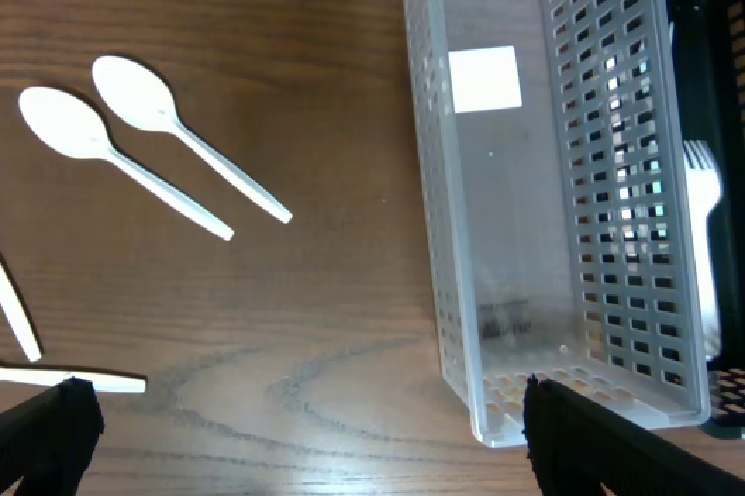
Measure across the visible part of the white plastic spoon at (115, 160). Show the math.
Actual span ≈ 15.9 cm
Opposite edges: (23, 91), (206, 229)
Apparent span = √((206 − 23)² + (229 − 91)²) = 229 px
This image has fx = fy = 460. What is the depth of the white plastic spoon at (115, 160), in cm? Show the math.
Depth = focal length × actual span / apparent span = 460 × 15.9 / 229 = 31.9 cm
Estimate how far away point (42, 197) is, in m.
0.318
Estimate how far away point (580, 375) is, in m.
0.313
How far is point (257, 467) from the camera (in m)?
0.319
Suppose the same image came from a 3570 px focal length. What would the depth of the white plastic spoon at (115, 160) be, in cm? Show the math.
Depth = focal length × actual span / apparent span = 3570 × 15.9 / 229 = 247.9 cm
